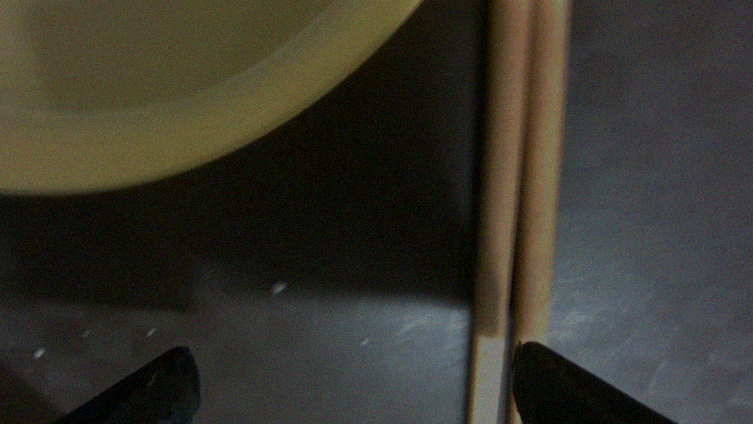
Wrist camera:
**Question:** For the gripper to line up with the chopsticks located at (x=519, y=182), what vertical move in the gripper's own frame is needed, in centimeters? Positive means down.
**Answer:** -4

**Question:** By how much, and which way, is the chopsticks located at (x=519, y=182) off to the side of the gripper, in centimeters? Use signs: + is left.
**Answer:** -4

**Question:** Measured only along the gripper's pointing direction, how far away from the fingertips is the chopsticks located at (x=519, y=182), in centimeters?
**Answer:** 2

